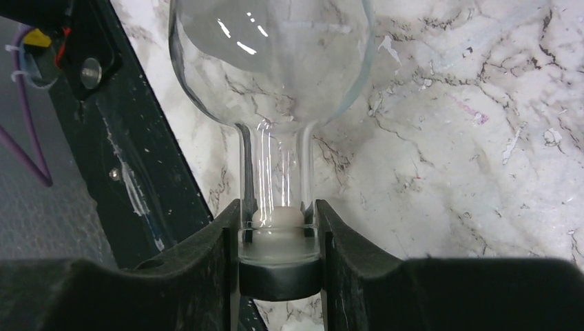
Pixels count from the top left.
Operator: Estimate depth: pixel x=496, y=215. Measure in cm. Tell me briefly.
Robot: The distance from the camera to pixel x=496, y=215 is 16.2 cm.
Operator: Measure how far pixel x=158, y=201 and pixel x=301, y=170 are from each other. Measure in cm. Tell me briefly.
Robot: A string stretched from pixel x=158, y=201 to pixel x=301, y=170 would measure 18.2 cm.
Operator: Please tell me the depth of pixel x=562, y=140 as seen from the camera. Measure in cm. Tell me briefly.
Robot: Seen from the camera, pixel x=562, y=140 lies at a depth of 14.9 cm.
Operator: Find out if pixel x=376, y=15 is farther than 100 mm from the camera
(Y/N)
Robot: Y
